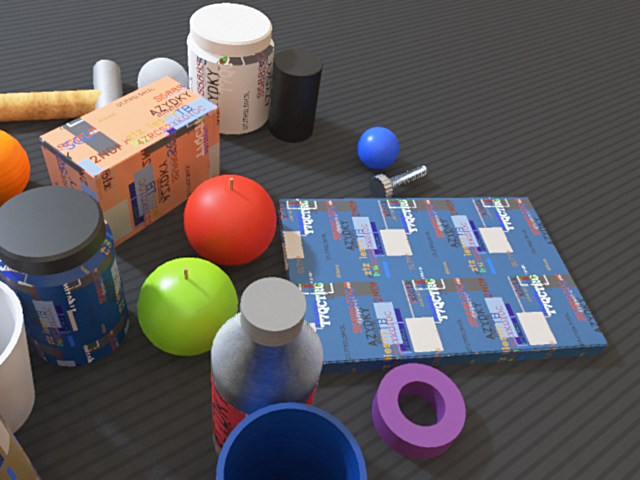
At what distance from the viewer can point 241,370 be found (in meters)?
0.272

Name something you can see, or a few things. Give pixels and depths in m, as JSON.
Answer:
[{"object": "bottle", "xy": [263, 356], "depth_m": 0.266}, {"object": "bolt", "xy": [386, 186], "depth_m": 0.512}]

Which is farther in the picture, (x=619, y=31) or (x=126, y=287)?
(x=619, y=31)

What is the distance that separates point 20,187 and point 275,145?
0.229m

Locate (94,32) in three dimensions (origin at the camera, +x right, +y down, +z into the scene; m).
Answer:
(-0.260, -0.240, 0.659)

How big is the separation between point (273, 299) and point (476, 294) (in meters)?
0.234

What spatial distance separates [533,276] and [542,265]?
0.017 meters

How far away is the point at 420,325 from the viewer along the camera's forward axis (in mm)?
421

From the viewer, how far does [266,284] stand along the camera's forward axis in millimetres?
269

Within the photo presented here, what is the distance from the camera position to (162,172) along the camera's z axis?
0.450 metres

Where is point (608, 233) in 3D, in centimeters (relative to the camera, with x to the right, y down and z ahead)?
(27.2, -0.6, 53.9)

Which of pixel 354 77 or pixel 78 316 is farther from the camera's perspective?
pixel 354 77

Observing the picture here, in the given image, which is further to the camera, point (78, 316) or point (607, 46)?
point (607, 46)

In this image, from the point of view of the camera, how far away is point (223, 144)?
0.554 meters

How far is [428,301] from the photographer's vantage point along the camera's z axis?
1.434ft

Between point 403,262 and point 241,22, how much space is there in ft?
0.854

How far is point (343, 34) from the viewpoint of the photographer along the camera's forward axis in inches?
28.79

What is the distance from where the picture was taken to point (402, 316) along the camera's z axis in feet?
1.392
